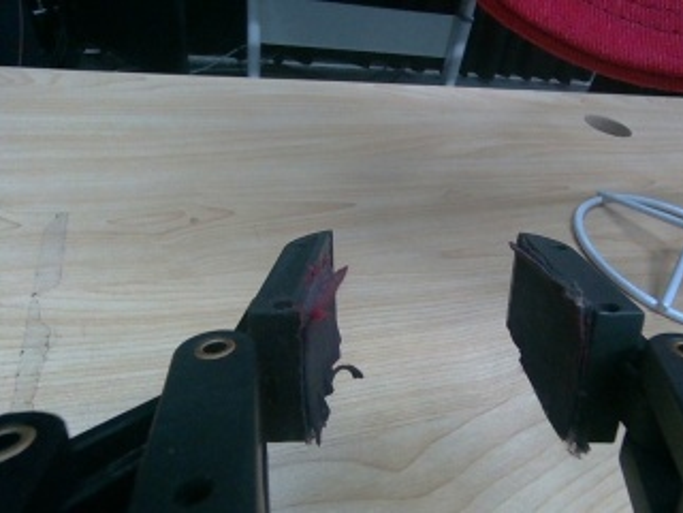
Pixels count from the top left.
**What depth would a depth sensor at the camera report for the spot at (x=223, y=58)?**
1.927 m

**Please tell me the depth of the spot at (x=357, y=187) as seen from the camera.**
0.303 m

**Quick one: depth of the spot at (x=402, y=167)?**
0.329 m

**Which one's further back, the spot at (x=167, y=266) or the spot at (x=203, y=345)?**
The spot at (x=167, y=266)

**am i right that the spot at (x=129, y=244) is further from camera than the spot at (x=620, y=122)
(Y/N)**
N

**Estimate how far the spot at (x=129, y=244) lies from the spot at (x=357, y=187) in the physical scene.**
0.138 m

**how far apart the spot at (x=203, y=345) and the spot at (x=402, y=167)**
0.274 m

